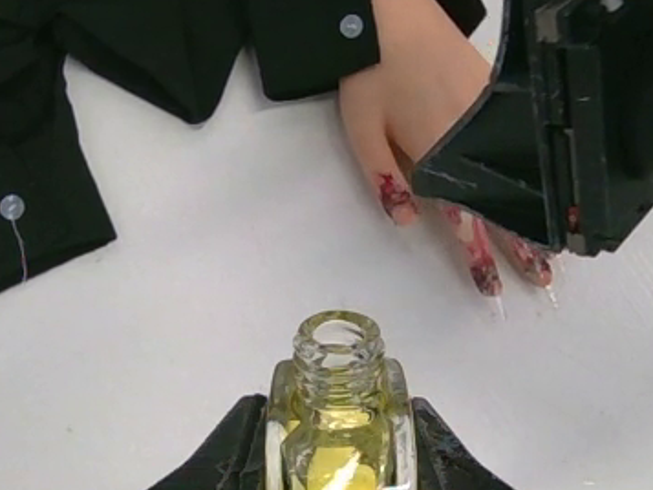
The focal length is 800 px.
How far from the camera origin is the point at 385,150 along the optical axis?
408mm

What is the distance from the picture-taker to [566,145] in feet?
0.847

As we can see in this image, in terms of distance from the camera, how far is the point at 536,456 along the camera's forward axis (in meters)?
0.382

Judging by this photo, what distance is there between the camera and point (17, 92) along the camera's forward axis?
397 mm

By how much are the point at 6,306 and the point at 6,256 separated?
0.023m

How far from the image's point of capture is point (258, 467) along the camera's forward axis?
10.6cm

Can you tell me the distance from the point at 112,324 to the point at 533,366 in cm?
20.9

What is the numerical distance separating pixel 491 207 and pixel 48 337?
0.211m

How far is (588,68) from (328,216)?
20.1cm

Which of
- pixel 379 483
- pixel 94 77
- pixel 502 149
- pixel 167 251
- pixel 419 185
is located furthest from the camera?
pixel 94 77

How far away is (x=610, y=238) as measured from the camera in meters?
0.267

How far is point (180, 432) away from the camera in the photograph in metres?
0.364

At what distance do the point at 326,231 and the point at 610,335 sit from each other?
0.520 ft

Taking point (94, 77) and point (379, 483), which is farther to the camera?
point (94, 77)

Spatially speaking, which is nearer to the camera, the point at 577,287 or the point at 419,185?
the point at 419,185

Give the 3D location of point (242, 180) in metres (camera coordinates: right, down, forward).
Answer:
(-0.043, -0.032, 0.414)

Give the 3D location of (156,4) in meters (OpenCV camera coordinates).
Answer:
(-0.085, -0.120, 0.414)

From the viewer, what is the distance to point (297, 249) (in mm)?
404

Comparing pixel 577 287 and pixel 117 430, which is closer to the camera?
pixel 117 430

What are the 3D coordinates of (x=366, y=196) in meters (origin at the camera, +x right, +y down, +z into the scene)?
(0.021, -0.025, 0.420)

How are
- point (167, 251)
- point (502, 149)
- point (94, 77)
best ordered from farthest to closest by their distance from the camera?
point (94, 77)
point (167, 251)
point (502, 149)

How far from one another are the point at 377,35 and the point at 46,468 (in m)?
0.261

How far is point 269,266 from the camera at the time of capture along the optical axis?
0.399 meters
